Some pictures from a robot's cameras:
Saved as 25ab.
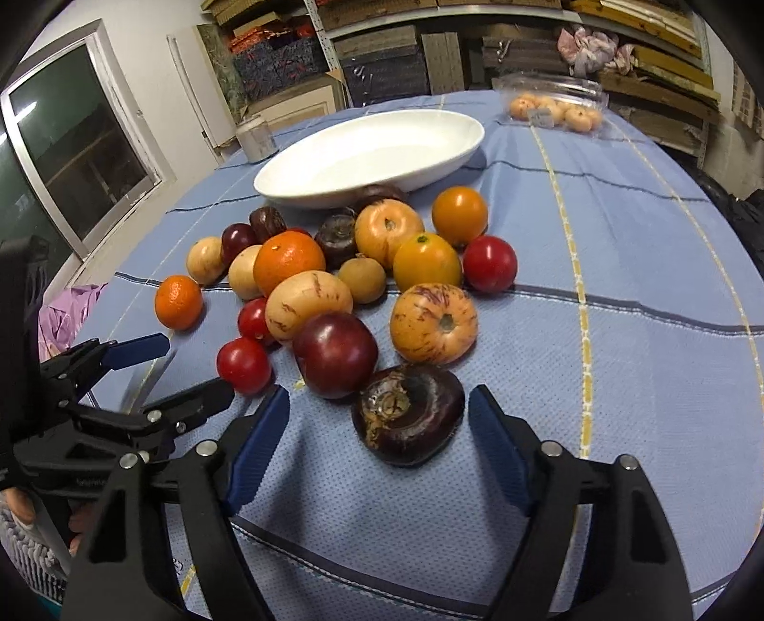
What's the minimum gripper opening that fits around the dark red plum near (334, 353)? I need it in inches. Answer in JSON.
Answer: {"answer_in": 1.4}
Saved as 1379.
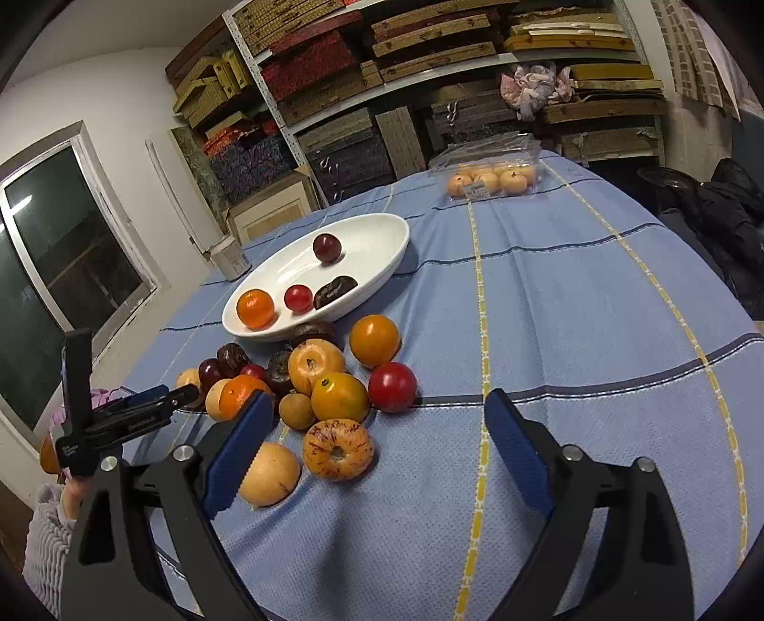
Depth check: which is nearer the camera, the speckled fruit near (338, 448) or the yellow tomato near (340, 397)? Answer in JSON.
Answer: {"answer": "speckled fruit"}
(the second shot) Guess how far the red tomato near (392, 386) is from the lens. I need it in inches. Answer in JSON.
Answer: {"answer_in": 6.8}
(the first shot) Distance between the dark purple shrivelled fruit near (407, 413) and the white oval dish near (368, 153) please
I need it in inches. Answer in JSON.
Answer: {"answer_in": 13.0}
